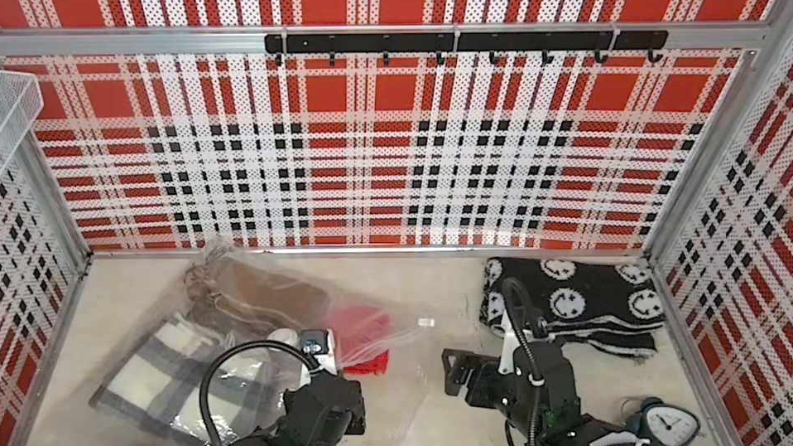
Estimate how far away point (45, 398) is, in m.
1.027
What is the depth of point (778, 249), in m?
0.934
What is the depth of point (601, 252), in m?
1.270
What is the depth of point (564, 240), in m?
1.268
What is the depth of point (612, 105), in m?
1.033
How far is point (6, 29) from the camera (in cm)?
90.1
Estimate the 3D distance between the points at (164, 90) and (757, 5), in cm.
91.8
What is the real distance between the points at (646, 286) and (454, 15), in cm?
57.8
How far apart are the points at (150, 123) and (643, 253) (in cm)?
100.8
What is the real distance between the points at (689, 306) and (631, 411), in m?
0.327
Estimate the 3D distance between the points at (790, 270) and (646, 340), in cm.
23.2
